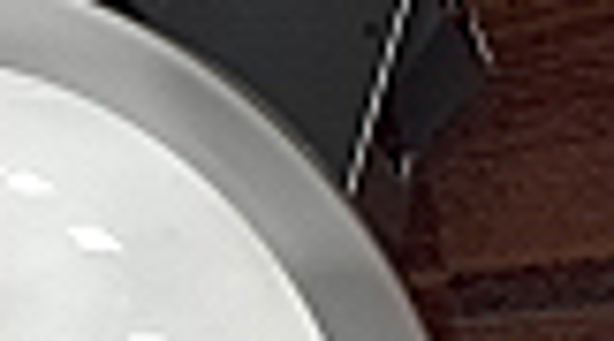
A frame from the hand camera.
How far is the spot at pixel column 526, row 117 from where the picture was taken?
(A) 122 cm
(B) 38 cm
(C) 68 cm
Answer: C
Between the spot at pixel column 147, row 155 and the spot at pixel column 352, row 322, how far is it?
(A) 6 cm
(B) 13 cm
(C) 3 cm
(D) 1 cm
Answer: A
how far away is the spot at pixel column 504, row 178 from the camera in this shot
(A) 121 cm
(B) 69 cm
Answer: B
How far is the spot at pixel column 595, row 269 from where the picture was taken?
(A) 67 cm
(B) 177 cm
(C) 288 cm
(D) 109 cm
Answer: A
Please tell me the depth of the spot at pixel column 147, row 155 as seen from the camera.
(A) 15 cm
(B) 26 cm
Answer: A
